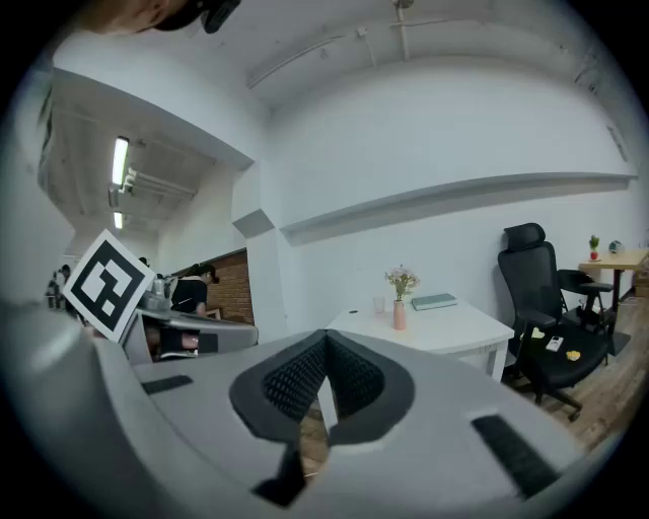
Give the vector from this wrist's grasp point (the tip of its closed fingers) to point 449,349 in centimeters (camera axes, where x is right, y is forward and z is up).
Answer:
(43.0, 28.0, -26.5)

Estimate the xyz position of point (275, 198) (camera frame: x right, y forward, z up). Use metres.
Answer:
(-0.449, 1.289, 0.519)

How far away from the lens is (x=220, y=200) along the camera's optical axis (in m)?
1.745

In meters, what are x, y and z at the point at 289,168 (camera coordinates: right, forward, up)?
(-0.324, 1.255, 0.789)

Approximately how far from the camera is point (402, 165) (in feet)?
2.931

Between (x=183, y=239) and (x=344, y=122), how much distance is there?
315.6 cm

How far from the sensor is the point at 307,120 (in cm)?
123.6

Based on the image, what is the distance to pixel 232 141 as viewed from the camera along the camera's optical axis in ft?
3.420

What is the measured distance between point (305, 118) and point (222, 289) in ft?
7.502

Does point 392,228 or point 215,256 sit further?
point 215,256

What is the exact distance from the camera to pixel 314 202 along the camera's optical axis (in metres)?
1.132

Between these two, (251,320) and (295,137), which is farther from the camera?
(251,320)

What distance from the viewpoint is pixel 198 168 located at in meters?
2.193

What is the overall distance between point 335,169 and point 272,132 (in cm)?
106.5

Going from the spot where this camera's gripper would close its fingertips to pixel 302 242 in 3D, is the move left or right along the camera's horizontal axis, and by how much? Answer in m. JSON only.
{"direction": "left", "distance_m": 0.193}

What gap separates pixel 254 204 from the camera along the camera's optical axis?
3.784 feet

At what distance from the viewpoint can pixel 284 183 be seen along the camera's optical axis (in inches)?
49.71

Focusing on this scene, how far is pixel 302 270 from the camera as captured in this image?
1317 millimetres

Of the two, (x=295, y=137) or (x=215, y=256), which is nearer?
(x=295, y=137)

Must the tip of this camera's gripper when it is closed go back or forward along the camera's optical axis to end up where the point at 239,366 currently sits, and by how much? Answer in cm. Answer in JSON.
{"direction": "back", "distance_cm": 4.9}

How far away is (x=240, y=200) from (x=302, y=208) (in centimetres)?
59.9

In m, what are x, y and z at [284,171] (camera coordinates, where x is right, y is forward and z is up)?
(-0.376, 1.277, 0.773)

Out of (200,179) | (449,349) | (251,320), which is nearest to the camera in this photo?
(449,349)

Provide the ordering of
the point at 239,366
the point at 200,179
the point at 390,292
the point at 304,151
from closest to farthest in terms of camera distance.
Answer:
the point at 239,366
the point at 390,292
the point at 304,151
the point at 200,179

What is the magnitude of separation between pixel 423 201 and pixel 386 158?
405mm

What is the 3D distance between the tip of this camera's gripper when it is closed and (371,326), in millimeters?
727

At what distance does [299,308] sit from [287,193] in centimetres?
101.6
